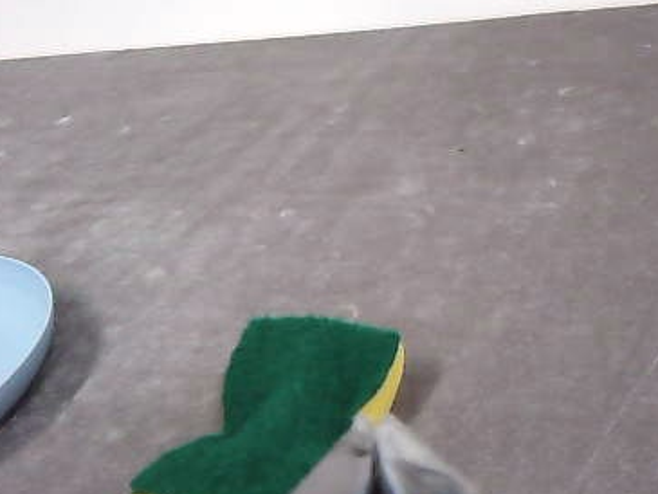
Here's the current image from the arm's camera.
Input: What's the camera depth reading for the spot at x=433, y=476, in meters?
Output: 0.106 m.
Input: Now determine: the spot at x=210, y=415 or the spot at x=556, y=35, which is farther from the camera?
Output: The spot at x=556, y=35.
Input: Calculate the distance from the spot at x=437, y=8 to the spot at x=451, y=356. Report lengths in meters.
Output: 0.521 m.
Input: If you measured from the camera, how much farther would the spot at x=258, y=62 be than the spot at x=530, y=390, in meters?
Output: 0.468 m.
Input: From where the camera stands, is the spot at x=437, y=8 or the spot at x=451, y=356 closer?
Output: The spot at x=451, y=356.
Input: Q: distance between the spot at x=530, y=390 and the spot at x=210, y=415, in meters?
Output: 0.134 m.
